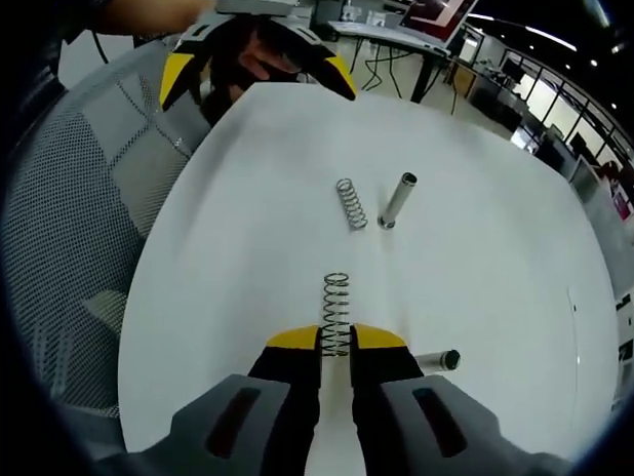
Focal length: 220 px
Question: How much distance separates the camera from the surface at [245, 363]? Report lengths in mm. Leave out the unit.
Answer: 121

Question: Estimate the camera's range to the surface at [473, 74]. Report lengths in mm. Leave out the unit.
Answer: 2535

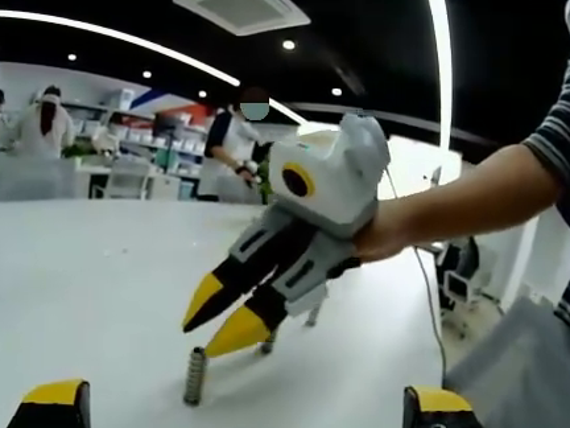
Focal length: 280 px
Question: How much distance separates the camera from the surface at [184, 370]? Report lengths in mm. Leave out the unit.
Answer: 225

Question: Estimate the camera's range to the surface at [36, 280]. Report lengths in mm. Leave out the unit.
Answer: 275

